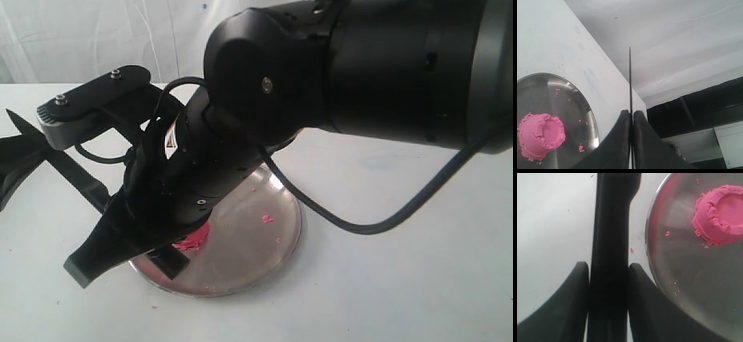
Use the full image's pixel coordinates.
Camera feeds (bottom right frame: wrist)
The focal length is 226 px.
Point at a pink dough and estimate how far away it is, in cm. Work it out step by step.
Pixel: (725, 215)
Edge pixels: (714, 188), (734, 241)
Size in pixels = √((734 - 714)² + (241 - 188)²) = 57 px
Physical size ≈ 7.3 cm
Depth = focal length · physical size / size in pixels = 226 · 7.3 / 57 = 28.9 cm
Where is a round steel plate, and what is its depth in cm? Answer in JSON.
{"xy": [677, 271], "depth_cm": 31.2}
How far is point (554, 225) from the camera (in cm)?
35.2
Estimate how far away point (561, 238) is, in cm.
34.6
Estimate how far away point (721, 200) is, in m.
0.30
